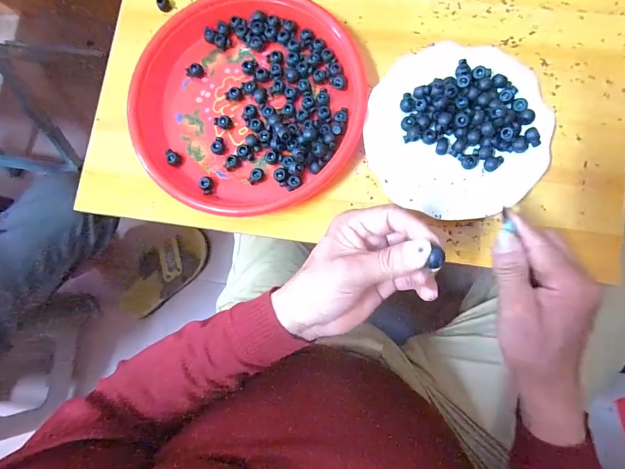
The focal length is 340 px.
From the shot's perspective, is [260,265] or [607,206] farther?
[260,265]

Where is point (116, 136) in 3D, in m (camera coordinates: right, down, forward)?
(-0.244, -0.122, 0.441)

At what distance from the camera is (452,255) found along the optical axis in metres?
0.350

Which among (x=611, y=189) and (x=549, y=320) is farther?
(x=611, y=189)

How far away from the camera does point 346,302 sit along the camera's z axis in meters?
0.245

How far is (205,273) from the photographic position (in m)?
0.913

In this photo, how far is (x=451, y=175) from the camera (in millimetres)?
357

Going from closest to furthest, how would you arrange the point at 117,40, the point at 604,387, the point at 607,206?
the point at 607,206 < the point at 117,40 < the point at 604,387

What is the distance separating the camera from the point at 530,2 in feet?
1.246

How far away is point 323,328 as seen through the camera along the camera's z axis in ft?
0.905

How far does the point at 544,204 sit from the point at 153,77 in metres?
0.446

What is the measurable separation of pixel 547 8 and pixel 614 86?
0.115 metres

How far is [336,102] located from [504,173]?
0.196m

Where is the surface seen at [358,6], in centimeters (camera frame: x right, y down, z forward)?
(5.4, -26.8, 40.1)

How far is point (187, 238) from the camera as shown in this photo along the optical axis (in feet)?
2.815

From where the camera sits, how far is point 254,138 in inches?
14.83

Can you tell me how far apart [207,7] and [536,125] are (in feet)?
1.251

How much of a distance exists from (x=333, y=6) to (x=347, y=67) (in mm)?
89

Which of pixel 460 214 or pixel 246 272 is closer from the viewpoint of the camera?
pixel 460 214

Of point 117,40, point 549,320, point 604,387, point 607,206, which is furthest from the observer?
point 604,387

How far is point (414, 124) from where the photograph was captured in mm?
358

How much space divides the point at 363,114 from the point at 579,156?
0.234m

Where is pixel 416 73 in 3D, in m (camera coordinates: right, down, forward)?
(0.111, -0.172, 0.362)
